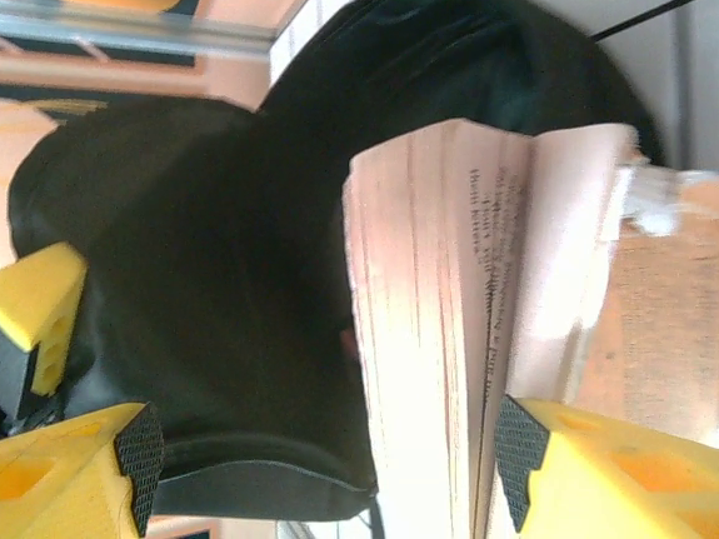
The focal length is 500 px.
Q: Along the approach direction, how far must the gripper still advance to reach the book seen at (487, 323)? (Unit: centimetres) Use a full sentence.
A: The gripper's remaining advance to be level with the book seen at (487, 323) is 3.0 cm.
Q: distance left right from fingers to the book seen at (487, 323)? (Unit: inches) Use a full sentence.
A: Seen from the wrist camera, the book seen at (487, 323) is offset from the fingertips by 1.5 in to the right.
